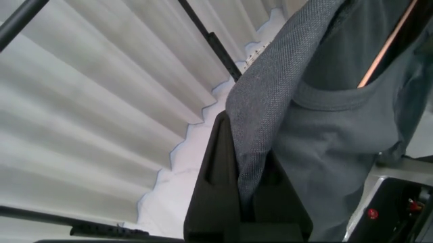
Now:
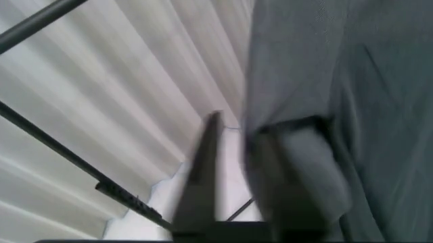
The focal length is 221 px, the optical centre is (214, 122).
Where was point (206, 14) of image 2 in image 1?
[133, 25]
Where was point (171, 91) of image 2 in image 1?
[124, 109]
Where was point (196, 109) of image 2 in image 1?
[155, 117]
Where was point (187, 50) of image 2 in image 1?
[126, 65]
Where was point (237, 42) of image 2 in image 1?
[173, 43]
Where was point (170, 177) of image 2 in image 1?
[152, 188]
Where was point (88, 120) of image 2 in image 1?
[48, 164]
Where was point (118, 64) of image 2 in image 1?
[58, 100]
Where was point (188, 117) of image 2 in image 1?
[150, 128]
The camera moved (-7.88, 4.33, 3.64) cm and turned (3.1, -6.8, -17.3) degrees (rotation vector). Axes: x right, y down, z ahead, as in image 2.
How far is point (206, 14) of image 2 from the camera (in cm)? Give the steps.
Match in image 1: (133, 25)
Lens distortion: small
Corrected for the turn = (133, 25) rotated by (-3.1, 6.8, 17.3) degrees = (191, 26)
Disparity in x = 191 - 206 = -15 px
Pixels from centre = 191 - 214 = -23 px
Depth = (focal length · move right - pixels from centre · move ahead) / disparity = (221 · (-7.88) - (-23) · 3.64) / (-15) = (-1741.48 - (-83.72)) / (-15) = -1657.76 / (-15) = 110.5 cm
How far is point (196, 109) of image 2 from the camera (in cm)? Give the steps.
Match in image 1: (155, 117)
Lens distortion: small
Corrected for the turn = (155, 117) rotated by (-3.1, 6.8, 17.3) degrees = (184, 116)
Disparity in x = 184 - 196 = -12 px
Pixels from centre = 184 - 214 = -30 px
Depth = (focal length · move right - pixels from centre · move ahead) / disparity = (221 · (-7.88) - (-30) · 3.64) / (-12) = (-1741.48 - (-109.2)) / (-12) = -1632.28 / (-12) = 136.0 cm
